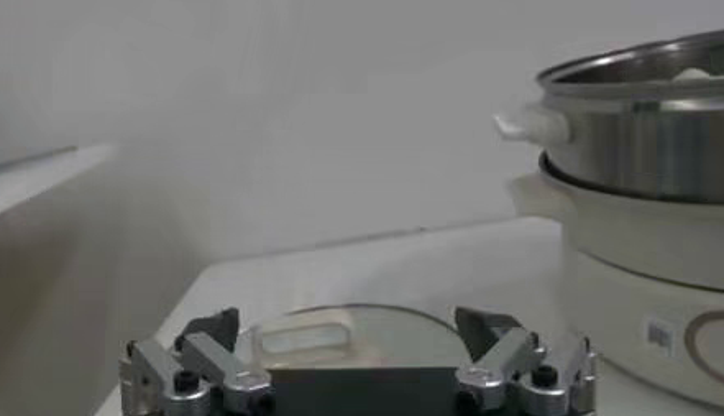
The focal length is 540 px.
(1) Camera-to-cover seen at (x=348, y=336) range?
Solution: around 0.448 meters
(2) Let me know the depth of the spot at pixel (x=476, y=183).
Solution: around 0.764 meters
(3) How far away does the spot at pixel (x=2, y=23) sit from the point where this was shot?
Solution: around 0.725 meters
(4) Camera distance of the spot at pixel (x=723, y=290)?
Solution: around 0.341 meters
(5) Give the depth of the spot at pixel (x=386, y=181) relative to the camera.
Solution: around 0.770 meters
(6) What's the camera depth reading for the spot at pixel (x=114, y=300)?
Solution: around 0.842 meters
